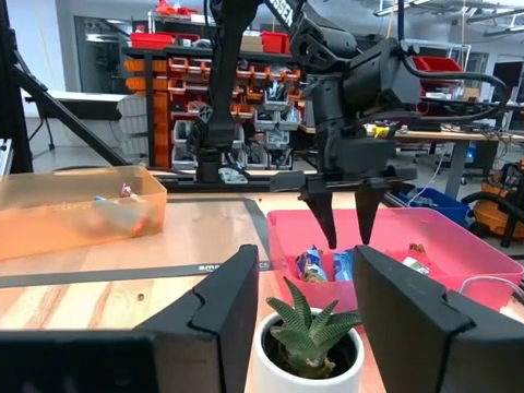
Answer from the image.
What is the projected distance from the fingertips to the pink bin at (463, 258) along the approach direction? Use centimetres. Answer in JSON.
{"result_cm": 32.1}

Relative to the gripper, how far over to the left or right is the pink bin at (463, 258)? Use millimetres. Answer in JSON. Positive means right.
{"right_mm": 248}

